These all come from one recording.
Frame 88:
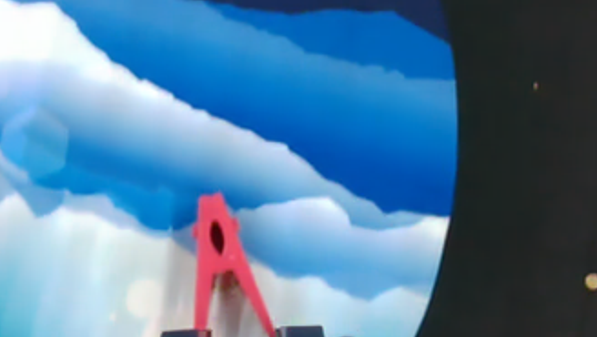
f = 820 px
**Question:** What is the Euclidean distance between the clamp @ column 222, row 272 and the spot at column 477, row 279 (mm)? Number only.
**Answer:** 92

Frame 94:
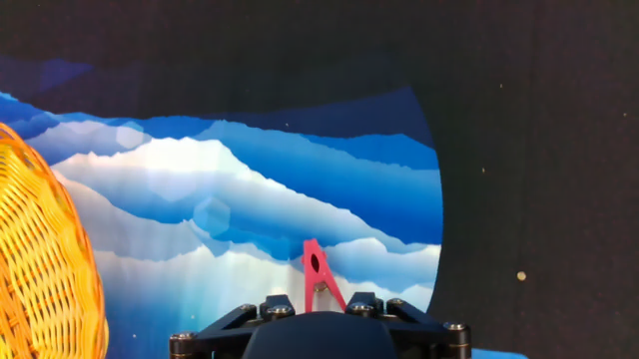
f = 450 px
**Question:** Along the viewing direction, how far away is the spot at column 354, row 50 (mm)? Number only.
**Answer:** 324

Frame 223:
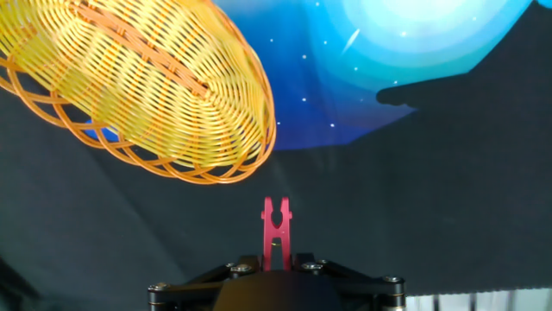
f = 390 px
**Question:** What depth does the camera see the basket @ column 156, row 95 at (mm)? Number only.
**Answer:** 292

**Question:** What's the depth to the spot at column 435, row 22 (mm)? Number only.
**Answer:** 249

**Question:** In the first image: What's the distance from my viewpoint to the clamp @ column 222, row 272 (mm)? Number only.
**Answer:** 291

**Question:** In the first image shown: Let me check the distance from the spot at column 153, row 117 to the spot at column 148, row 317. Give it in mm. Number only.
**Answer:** 72

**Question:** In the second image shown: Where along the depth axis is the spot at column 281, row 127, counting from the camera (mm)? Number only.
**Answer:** 313

